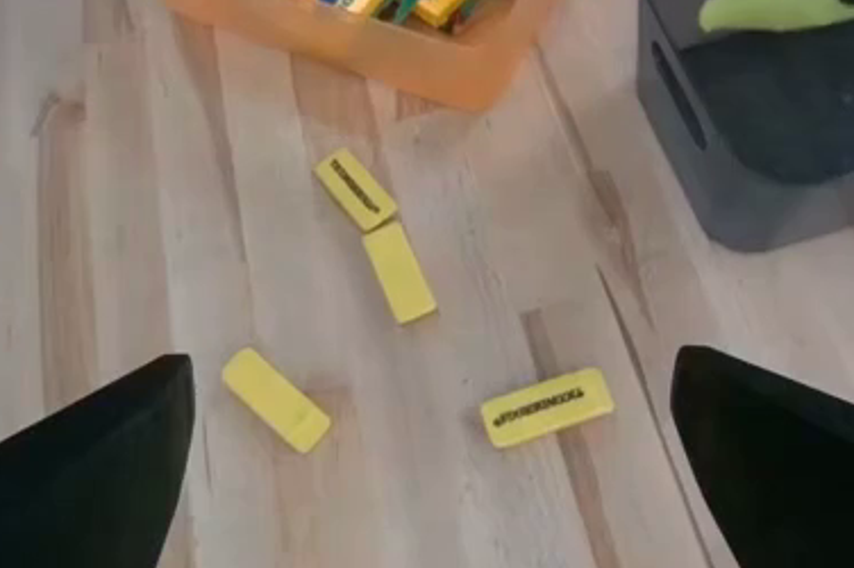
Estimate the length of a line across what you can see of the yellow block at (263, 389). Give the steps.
True span: about 6.0 cm
Edges: (230, 359), (319, 440)
Apparent span = sqrt((319 - 230)^2 + (440 - 359)^2) = 120 px
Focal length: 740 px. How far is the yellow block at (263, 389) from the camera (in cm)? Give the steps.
Depth = focal length * true span / apparent span = 740 * 6.0 / 120 = 37.0 cm
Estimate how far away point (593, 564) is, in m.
0.315
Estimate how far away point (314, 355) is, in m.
0.373
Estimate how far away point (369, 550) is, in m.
0.333
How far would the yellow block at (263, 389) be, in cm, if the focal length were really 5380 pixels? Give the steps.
Depth = focal length * true span / apparent span = 5380 * 6.0 / 120 = 269.0 cm
